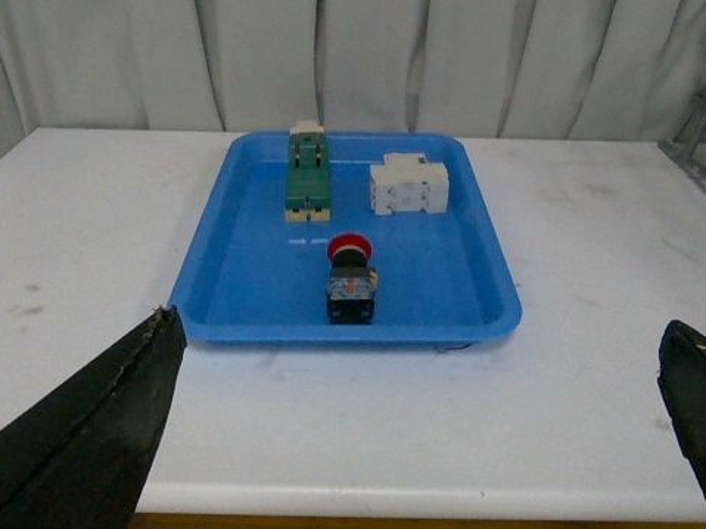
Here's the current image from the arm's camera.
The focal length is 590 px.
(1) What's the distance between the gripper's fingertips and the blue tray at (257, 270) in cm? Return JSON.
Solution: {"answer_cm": 43.5}
